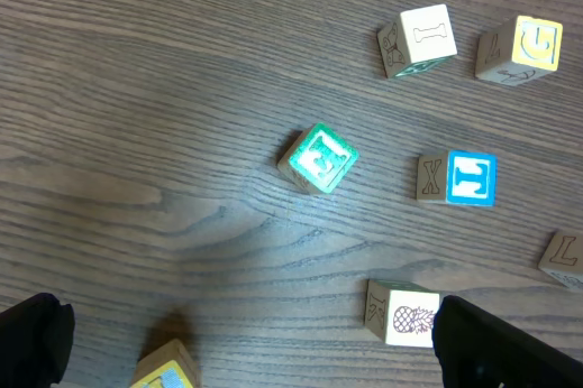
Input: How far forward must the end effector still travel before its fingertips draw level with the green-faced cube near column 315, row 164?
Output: Still 116 millimetres.
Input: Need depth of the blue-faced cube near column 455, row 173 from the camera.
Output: About 209 millimetres from the camera.
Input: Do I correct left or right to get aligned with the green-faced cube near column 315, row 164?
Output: Easy: right.
